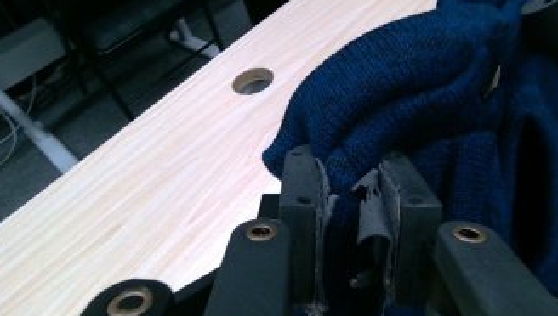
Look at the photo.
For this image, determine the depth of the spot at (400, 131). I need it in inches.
~3.6 inches

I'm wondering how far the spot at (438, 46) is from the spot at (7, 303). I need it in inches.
~14.7 inches

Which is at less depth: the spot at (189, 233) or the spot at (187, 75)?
the spot at (189, 233)

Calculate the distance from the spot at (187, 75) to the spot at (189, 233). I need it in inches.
~57.1 inches

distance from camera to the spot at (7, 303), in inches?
~12.4 inches

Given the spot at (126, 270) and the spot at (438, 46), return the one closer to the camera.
the spot at (438, 46)

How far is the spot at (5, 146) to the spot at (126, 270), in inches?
~66.3 inches

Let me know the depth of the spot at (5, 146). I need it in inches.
~64.7 inches

